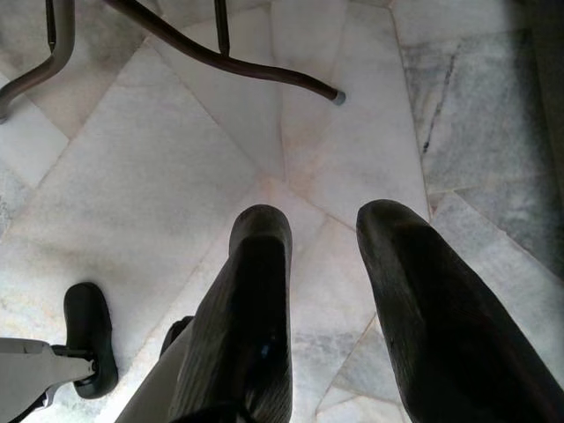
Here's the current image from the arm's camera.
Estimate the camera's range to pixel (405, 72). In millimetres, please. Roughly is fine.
Around 658mm.

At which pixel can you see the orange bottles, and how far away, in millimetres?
This photo doesn't show any orange bottles.

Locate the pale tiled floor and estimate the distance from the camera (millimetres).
(159, 176), 626mm

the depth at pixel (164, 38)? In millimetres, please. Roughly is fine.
Somewhere near 436mm.

